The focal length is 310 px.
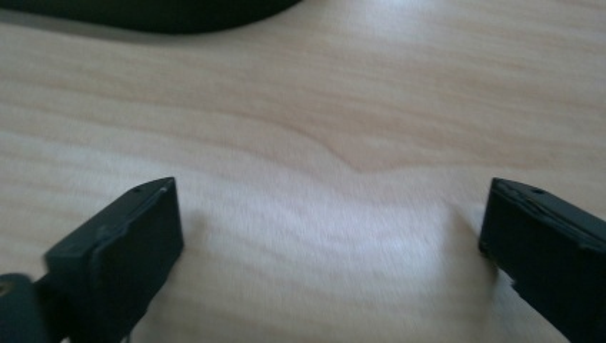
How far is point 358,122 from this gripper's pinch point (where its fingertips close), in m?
0.027

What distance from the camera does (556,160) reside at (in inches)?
4.31

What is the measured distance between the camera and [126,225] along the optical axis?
0.063 m

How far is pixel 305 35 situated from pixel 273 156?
59 mm

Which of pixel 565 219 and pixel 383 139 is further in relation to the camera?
pixel 383 139

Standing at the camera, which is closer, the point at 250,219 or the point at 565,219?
the point at 565,219

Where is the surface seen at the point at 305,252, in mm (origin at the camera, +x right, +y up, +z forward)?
(1, -25, 96)

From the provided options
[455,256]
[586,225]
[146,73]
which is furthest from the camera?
[146,73]

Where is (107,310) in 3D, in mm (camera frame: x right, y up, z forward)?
(-36, -26, 57)

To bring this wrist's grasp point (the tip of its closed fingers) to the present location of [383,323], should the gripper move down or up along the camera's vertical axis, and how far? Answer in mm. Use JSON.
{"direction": "down", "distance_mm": 37}

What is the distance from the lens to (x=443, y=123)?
11.5 cm

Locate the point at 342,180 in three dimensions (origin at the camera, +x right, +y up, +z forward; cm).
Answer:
(1.4, -0.3, 10.6)

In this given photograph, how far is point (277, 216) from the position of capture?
101mm

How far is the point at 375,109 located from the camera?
0.384 feet

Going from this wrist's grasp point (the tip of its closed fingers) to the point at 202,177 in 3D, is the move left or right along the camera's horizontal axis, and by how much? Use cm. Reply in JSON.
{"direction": "left", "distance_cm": 4.3}

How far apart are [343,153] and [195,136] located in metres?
0.054

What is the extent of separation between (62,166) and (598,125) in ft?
0.638

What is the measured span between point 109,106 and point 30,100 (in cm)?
3.1

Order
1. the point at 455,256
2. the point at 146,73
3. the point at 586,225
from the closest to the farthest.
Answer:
1. the point at 586,225
2. the point at 455,256
3. the point at 146,73

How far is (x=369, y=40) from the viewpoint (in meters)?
0.131

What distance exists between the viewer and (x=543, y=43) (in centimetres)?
13.1

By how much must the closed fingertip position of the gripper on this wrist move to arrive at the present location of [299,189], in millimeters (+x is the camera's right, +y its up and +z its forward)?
(-10, 0, -8)

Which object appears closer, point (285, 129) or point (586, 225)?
point (586, 225)

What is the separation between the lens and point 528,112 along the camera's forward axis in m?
0.117

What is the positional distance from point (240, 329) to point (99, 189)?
0.066m

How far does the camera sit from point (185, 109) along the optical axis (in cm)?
11.6

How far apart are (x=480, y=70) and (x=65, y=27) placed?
17.6 centimetres
